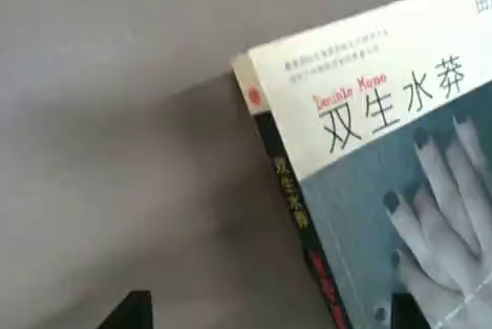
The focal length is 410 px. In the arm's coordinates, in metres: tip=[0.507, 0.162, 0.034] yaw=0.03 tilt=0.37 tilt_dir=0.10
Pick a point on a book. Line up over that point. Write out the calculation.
Book: at (400, 112)
Where the gripper would land: (253, 270)
Offset right in the image ≈ 0.060 m
Offset up in the image ≈ 0.071 m
Image right, in the arm's axes = (cos(yaw), sin(yaw)) = (cos(0.03), sin(0.03)) = (1.000, 0.030)
Image up, in the arm's axes = (-sin(yaw), cos(yaw)) = (-0.030, 1.000)
Move = offset right × image right + offset up × image up = 0.060 × (1.000, 0.030) + 0.071 × (-0.030, 1.000) = (0.058, 0.073) m
Goal = tip + move = (0.507, 0.162) + (0.058, 0.073) = (0.565, 0.235) m
Length of the move = √(0.058² + 0.073²) = 0.093 m
Lined up before the move (within 0.02 m)? 0.093 ≥ 0.02, so no
